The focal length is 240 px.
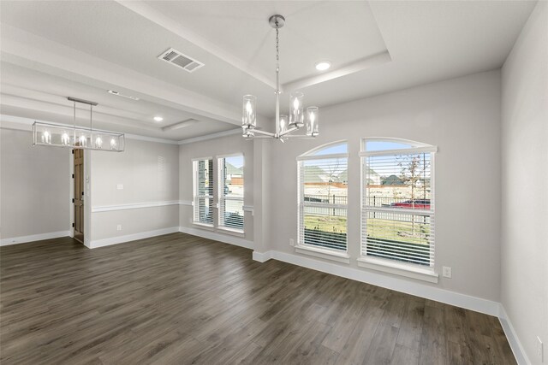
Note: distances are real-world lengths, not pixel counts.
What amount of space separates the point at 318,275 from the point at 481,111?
9.94 ft

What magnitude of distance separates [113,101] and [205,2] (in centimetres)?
289

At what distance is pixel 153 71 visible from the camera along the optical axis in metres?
2.71

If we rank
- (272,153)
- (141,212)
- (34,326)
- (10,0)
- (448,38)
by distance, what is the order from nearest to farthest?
(10,0) < (448,38) < (34,326) < (272,153) < (141,212)

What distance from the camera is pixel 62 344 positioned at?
2.20 m

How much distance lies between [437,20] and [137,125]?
5.46 meters

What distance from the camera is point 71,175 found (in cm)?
657

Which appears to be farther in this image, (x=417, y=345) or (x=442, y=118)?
(x=442, y=118)

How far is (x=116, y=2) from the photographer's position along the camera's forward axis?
164cm

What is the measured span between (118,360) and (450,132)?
413 centimetres

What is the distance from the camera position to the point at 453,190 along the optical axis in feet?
9.37

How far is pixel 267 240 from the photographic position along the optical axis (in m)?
4.56

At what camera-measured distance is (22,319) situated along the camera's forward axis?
259cm

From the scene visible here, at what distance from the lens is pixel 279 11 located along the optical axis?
187cm

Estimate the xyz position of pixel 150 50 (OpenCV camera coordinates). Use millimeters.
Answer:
(-1185, -1263, 2273)

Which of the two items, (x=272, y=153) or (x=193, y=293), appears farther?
(x=272, y=153)

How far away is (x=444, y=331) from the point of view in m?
2.38

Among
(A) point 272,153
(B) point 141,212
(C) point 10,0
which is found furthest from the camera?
(B) point 141,212

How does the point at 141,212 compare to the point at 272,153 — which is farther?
the point at 141,212

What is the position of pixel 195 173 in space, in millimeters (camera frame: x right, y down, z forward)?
(-2202, -265, 6668)

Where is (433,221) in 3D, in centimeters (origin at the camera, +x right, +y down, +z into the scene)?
(202, 50, 299)

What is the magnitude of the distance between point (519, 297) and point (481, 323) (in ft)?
2.18

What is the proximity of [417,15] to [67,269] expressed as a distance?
5862 mm
